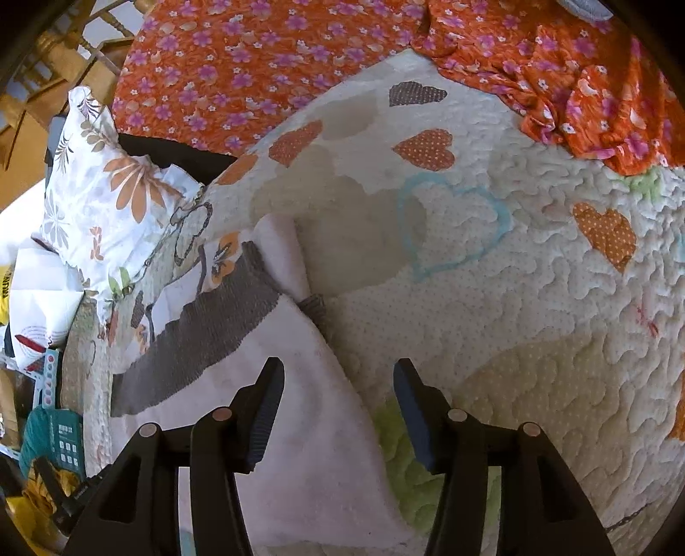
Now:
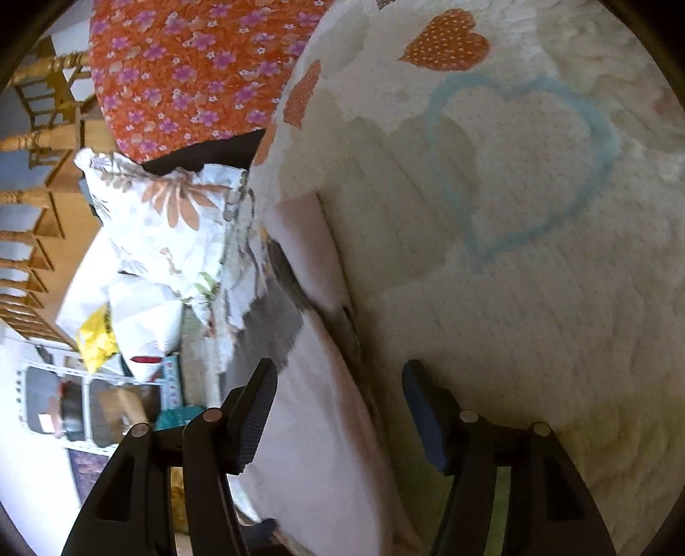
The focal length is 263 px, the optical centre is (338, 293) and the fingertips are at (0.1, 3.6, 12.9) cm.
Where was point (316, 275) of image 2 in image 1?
[293, 273]
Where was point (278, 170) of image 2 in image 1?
[253, 193]
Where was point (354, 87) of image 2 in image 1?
[350, 154]
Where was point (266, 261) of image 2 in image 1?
[219, 263]
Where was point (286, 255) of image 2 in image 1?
[263, 254]
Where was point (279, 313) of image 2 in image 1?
[237, 302]
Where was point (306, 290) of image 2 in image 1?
[281, 282]
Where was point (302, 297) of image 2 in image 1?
[277, 286]
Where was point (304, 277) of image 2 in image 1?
[281, 272]
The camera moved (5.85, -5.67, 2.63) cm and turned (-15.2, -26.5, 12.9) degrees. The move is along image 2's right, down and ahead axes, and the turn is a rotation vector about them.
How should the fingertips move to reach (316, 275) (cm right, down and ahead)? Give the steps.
Match in image 1: (293, 273)
Lens distortion: small
With the camera's turn undone = (293, 273) rotated by (15.2, 26.5, -12.9) degrees = (406, 195)
Disparity in x = 406 − 316 = 90 px
Pixels from centre = 406 − 338 = 68 px
Depth = (focal length × move right − pixels from centre × move ahead) ÷ disparity = (263 × 5.85 − 68 × 2.63) ÷ 90 = (1538.55 − 178.84) ÷ 90 = 1359.71 ÷ 90 = 15.1 cm
Right of the camera = (x − centre x) × depth ÷ focal length = (316 − 338) × 15.1 ÷ 263 = -1.3 cm
Down from the camera = (y − centre y) × depth ÷ focal length = (275 − 293) × 15.1 ÷ 263 = -1.0 cm
Offset = (right, down, depth) − fingertips = (-1.3, -1.0, 15.1) − (0.1, 3.6, 12.9) = (-1.4, -4.6, 2.2) cm
If I closed now, would that point be between the fingertips? no
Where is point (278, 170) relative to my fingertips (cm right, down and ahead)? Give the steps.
Match in image 1: (253, 193)
Lens distortion: too large to triangulate
Depth ≈ 25.6 cm
Right of the camera ≈ -6.4 cm
Down from the camera ≈ -13.3 cm
Offset = (right, down, depth) − fingertips = (-6.4, -13.3, 25.6) − (0.1, 3.6, 12.9) = (-6.5, -16.9, 12.7) cm
If I closed now, would that point be between the fingertips? no
